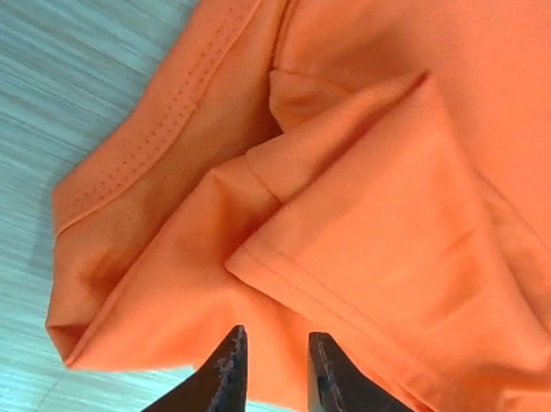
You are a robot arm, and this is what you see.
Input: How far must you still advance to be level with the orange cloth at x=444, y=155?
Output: about 36mm
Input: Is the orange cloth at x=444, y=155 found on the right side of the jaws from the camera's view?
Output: yes
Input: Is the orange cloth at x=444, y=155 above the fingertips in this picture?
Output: yes
